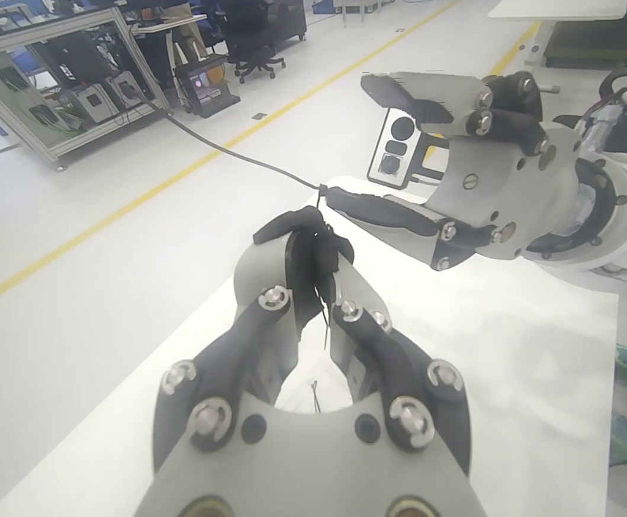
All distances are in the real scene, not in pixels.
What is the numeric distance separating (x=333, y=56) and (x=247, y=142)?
212.3 centimetres

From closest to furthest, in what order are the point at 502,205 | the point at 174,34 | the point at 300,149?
1. the point at 502,205
2. the point at 300,149
3. the point at 174,34

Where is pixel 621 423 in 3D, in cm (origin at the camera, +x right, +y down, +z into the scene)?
(84.7, 44.9, 75.0)

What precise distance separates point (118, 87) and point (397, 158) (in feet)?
10.896

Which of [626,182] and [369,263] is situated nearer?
[626,182]

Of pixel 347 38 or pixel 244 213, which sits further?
pixel 347 38

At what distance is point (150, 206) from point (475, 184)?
2.150 metres

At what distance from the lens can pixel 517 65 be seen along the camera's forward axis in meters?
2.319

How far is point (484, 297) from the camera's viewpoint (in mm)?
453

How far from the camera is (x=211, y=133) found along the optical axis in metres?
2.398

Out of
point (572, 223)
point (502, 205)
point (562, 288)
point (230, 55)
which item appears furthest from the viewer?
point (230, 55)

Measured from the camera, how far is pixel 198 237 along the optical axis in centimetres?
158.5

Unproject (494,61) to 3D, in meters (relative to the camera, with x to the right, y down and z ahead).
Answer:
(1.792, -1.966, 2.443)

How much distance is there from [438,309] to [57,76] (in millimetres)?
3634

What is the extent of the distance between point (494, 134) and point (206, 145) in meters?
2.580

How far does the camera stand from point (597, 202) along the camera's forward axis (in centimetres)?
14.5

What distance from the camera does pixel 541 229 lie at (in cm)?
14.3

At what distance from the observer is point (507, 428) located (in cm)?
34.9

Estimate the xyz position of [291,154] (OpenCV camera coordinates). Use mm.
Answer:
(-175, -821, 1993)

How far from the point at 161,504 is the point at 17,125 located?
328.6 cm

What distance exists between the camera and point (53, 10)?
2125 mm

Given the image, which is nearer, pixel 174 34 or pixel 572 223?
pixel 572 223

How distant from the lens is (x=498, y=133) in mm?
107
